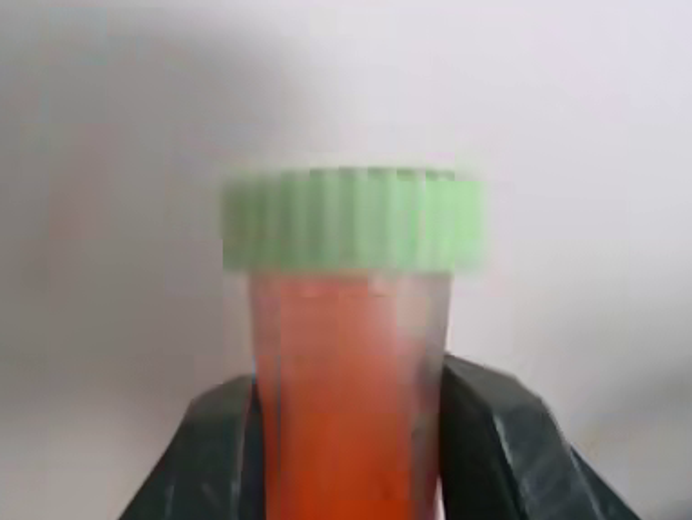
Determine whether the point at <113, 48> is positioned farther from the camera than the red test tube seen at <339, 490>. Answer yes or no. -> Yes
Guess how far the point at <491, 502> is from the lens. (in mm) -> About 70 mm
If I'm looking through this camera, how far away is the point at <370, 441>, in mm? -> About 81 mm
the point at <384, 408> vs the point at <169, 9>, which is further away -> The point at <169, 9>
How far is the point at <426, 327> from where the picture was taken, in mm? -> About 83 mm
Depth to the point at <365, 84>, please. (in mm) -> About 140 mm
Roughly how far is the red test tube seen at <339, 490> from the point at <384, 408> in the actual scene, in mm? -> About 11 mm
